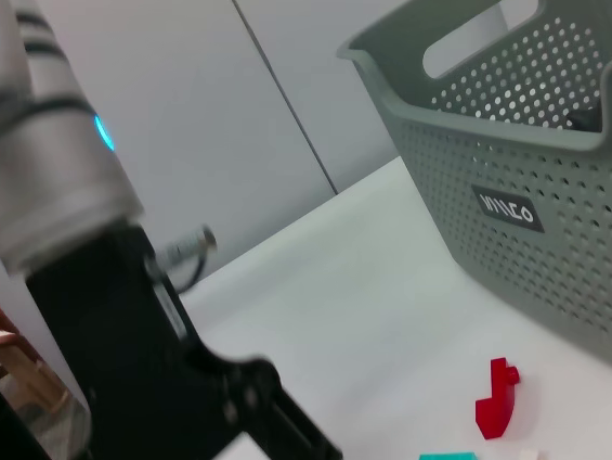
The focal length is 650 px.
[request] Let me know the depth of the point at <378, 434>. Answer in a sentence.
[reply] The depth is 414mm.
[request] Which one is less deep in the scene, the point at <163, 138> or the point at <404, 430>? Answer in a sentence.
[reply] The point at <404, 430> is in front.
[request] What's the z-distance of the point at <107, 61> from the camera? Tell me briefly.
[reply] Depth: 695mm.
